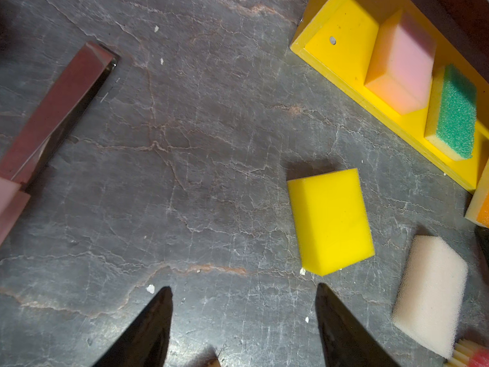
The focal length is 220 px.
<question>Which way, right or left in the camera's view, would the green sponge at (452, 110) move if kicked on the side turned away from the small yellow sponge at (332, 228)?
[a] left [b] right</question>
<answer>a</answer>
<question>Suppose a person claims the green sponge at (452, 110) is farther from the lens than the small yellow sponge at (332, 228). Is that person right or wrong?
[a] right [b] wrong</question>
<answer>a</answer>
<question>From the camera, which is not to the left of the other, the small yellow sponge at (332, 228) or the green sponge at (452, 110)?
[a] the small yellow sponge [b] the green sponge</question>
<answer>b</answer>
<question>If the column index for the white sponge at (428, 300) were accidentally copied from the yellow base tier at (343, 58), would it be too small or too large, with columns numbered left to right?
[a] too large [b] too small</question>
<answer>b</answer>
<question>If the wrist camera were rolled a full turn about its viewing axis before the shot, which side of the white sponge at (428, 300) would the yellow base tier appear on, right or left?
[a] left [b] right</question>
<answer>a</answer>
